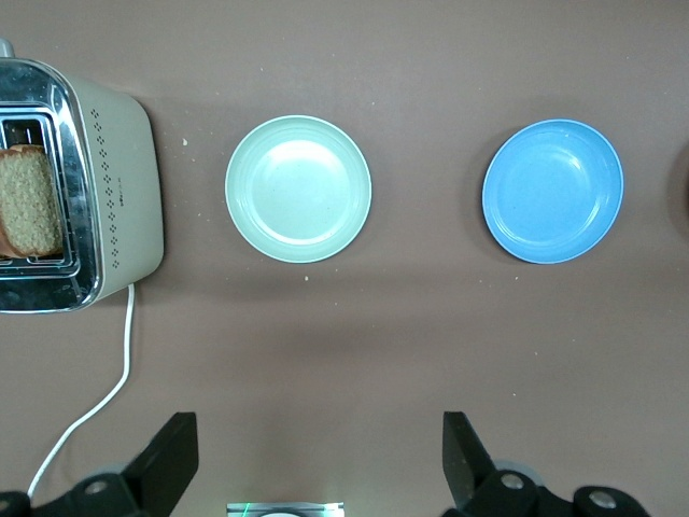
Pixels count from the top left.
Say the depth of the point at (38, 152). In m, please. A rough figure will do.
Around 0.41 meters.
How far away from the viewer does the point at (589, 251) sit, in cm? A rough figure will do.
The camera is 61 centimeters from the point at (589, 251).
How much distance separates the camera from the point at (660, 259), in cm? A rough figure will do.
62 centimeters from the camera.
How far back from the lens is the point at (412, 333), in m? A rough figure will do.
About 0.64 meters.
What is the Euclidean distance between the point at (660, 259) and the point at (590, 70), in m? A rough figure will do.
It comes to 0.30 meters.
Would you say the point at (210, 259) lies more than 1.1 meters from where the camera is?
nope
